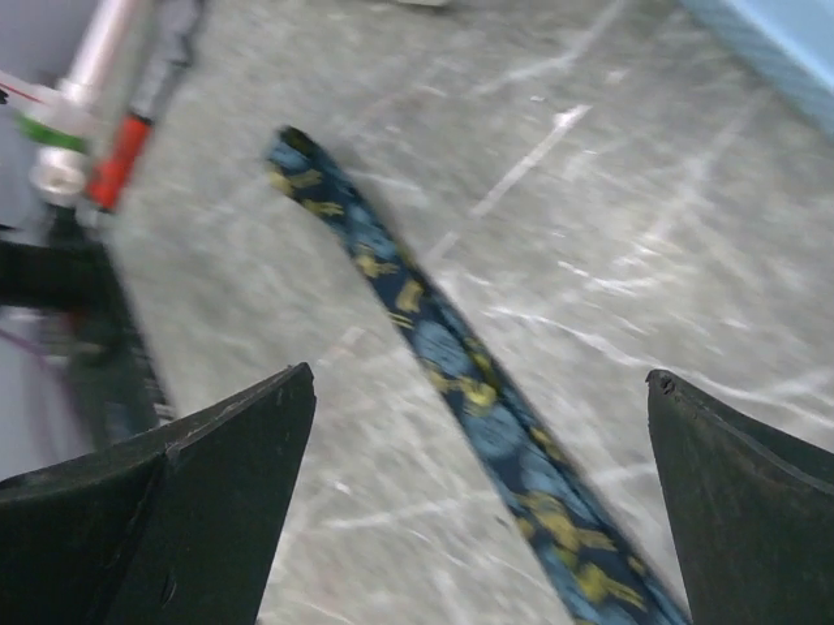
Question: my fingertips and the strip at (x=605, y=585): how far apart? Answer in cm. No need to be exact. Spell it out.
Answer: twenty-one centimetres

